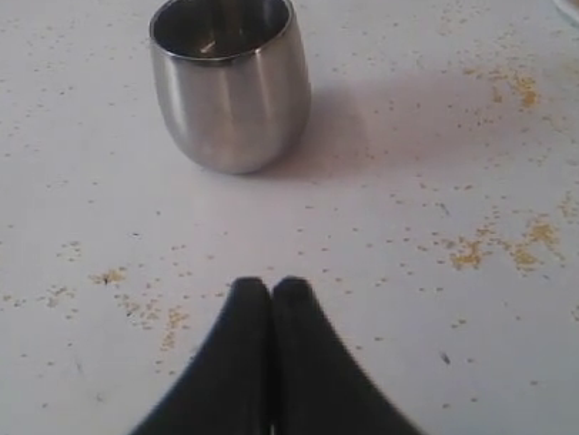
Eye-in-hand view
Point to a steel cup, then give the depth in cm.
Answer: (x=230, y=74), 29.9 centimetres
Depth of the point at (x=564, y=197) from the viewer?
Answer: It's 32.4 centimetres away.
